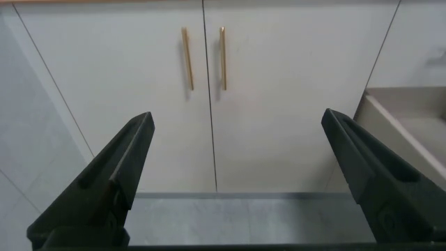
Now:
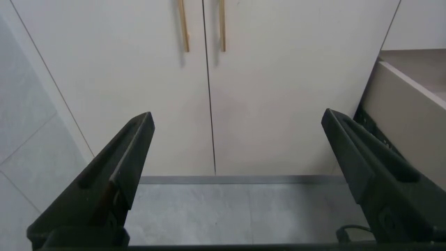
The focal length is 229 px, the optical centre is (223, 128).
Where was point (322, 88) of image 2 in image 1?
[315, 118]
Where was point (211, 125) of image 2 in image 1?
[213, 149]
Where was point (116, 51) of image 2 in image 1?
[126, 87]
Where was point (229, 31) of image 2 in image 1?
[230, 71]
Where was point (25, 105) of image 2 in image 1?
[44, 135]
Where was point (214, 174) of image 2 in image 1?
[216, 191]
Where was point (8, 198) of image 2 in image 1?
[29, 220]
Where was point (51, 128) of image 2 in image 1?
[66, 153]
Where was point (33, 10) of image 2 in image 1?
[53, 54]
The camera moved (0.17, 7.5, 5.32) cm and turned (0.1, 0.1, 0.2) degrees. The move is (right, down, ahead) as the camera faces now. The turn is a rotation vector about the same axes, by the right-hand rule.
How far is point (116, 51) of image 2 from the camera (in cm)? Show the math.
Match in image 1: (126, 87)
Lens distortion: small
Corrected for the turn = (126, 87) rotated by (-0.1, -0.1, -0.2) degrees = (125, 88)
Parallax in y = 88 - 51 = 37 px
Pixels from centre = 88 - 128 = -40 px
Depth = (focal length * move down - pixels from centre * move ahead) / parallax = (229 * 7.5 - (-40) * 5.32) / 37 = (1717.5 - (-212.8)) / 37 = 1930.3 / 37 = 52.2 cm
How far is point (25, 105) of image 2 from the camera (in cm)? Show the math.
Match in image 1: (44, 135)
Lens distortion: small
Corrected for the turn = (44, 135) rotated by (-0.1, -0.1, -0.2) degrees = (43, 136)
Parallax in y = 136 - 105 = 31 px
Pixels from centre = 136 - 128 = 8 px
Depth = (focal length * move down - pixels from centre * move ahead) / parallax = (229 * 7.5 - 8 * 5.32) / 31 = (1717.5 - 42.56) / 31 = 1674.94 / 31 = 54.0 cm
